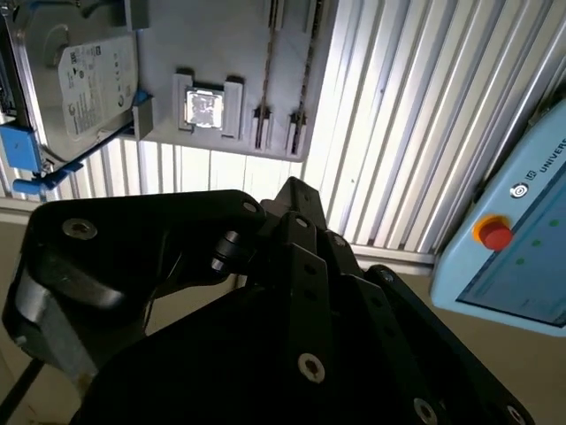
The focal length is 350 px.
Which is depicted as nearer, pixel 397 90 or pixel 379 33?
pixel 379 33

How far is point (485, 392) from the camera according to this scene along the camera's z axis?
0.263 ft

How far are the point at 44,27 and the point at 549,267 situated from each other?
0.523 m

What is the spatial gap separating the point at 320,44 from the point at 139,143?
8.29 inches

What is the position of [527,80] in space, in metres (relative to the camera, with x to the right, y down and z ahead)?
(0.233, -0.125, 0.329)

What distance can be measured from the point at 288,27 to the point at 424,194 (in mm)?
231

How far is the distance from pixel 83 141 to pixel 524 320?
0.535m

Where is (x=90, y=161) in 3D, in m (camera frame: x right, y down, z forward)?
(-0.212, -0.055, 0.385)

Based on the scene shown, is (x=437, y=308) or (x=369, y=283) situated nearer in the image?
(x=369, y=283)

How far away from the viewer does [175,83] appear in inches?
12.74

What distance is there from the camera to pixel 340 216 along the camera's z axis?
0.416 m

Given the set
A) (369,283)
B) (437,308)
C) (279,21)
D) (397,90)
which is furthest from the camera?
(437,308)

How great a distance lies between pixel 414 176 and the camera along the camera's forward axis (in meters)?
0.386

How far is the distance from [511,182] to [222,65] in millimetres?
304

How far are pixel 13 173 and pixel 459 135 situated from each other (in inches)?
19.33

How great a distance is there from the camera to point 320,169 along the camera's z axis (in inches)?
15.10

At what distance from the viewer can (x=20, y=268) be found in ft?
0.236

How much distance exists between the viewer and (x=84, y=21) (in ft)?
0.757

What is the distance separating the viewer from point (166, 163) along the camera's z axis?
382mm

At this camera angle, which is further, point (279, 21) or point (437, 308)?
point (437, 308)

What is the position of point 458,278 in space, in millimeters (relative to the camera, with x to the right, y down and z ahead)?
(209, 79, 412)

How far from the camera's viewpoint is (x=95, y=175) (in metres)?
0.393

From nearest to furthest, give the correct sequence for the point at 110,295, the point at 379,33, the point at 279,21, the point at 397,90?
the point at 110,295, the point at 279,21, the point at 379,33, the point at 397,90
